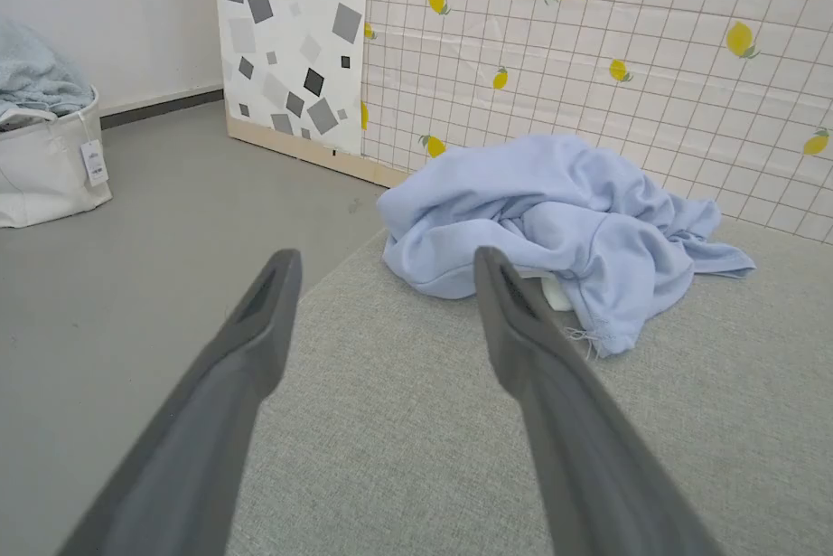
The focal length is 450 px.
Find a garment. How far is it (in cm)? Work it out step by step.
Pixel: (545, 198)
Opposite edges: (406, 181), (691, 281)
Size in the image = √((691 − 406)² + (281 − 181)²) = 302 px
Physical size ≈ 21.7 cm
Distance from the camera = focal length × physical size ÷ size in the image = 450 × 21.7 ÷ 302 = 32.3 cm
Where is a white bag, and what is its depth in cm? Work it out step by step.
Pixel: (14, 173)
Opposite edges: (11, 109), (37, 223)
Size in the image = √((37 − 11)² + (223 − 109)²) = 117 px
Physical size ≈ 25.8 cm
Distance from the camera = focal length × physical size ÷ size in the image = 450 × 25.8 ÷ 117 = 99.2 cm
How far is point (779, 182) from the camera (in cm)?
75.9
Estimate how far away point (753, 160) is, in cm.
76.7
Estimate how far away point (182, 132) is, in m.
1.525
